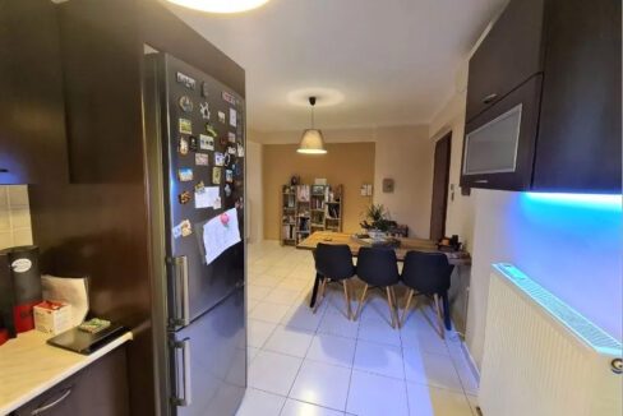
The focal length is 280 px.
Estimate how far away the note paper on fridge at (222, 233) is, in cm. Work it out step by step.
Edges: (236, 208), (206, 264)
True size ~ 31.8 cm
Apparent size = sqrt((236 - 206)**2 + (264 - 208)**2) = 64 px
Distance = focal length * true size / apparent size = 280 * 31.8 / 64 = 139.1 cm
